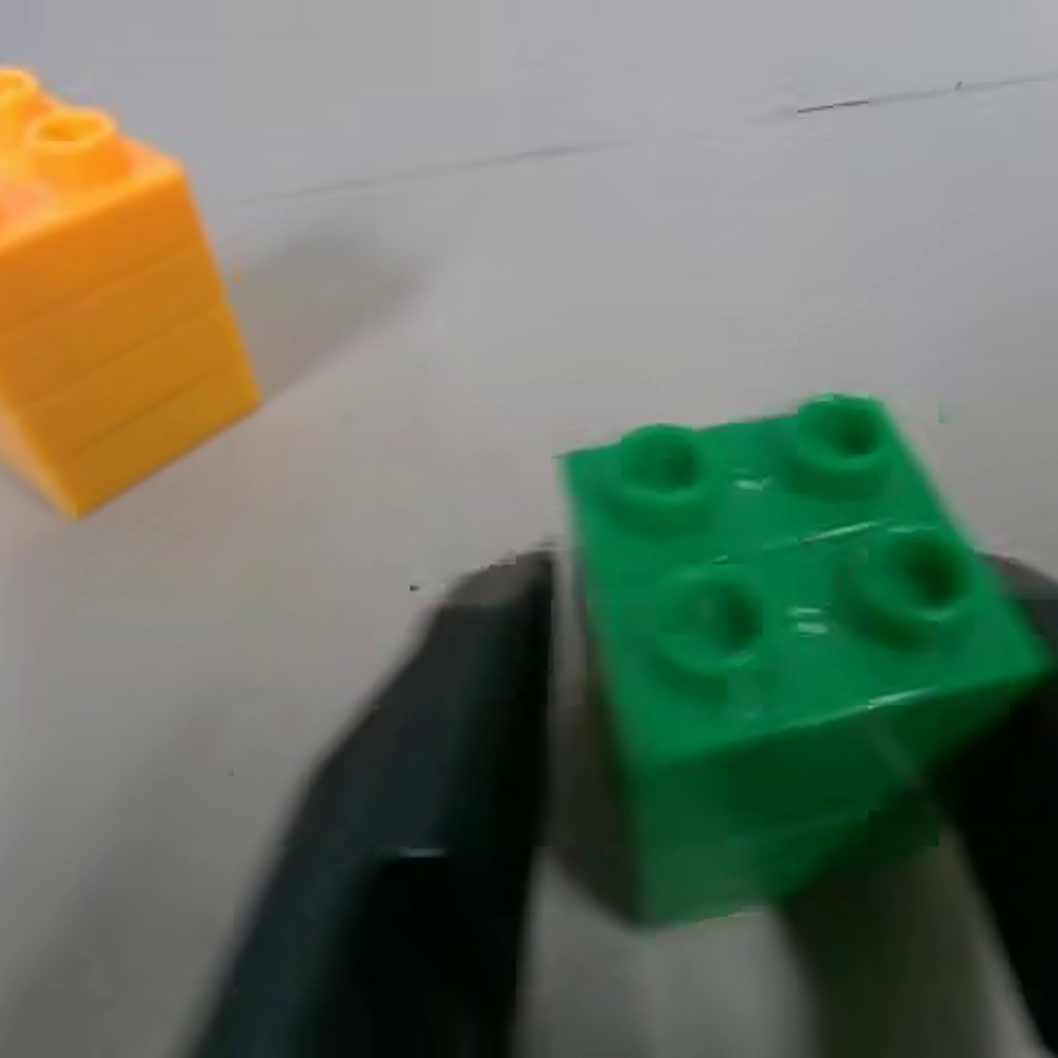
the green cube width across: 35 millimeters.
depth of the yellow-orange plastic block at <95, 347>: 109 millimeters.
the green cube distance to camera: 69 millimeters.
